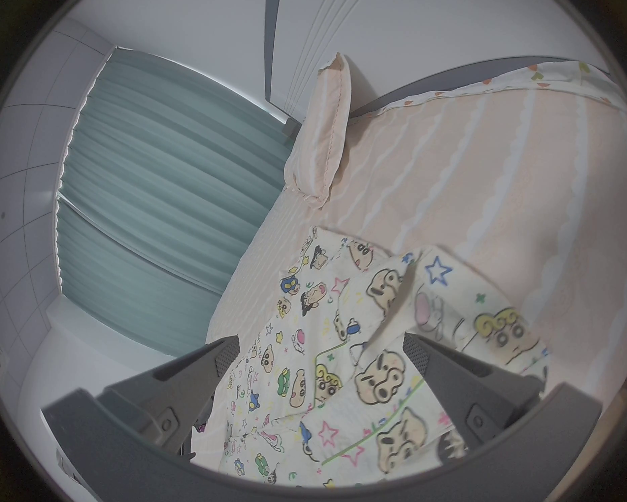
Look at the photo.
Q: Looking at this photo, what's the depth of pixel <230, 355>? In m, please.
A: Close to 0.08 m.
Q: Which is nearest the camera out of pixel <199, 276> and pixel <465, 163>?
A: Pixel <465, 163>, it seems.
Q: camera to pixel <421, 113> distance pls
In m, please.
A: Close to 0.26 m.
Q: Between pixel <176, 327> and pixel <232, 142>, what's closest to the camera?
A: Should be pixel <232, 142>.
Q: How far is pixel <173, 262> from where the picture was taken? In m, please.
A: Approximately 1.48 m.
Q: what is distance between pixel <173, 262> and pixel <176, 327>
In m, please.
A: Roughly 0.91 m in a straight line.
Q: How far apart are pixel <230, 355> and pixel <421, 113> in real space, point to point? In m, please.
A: Looks like 0.46 m.
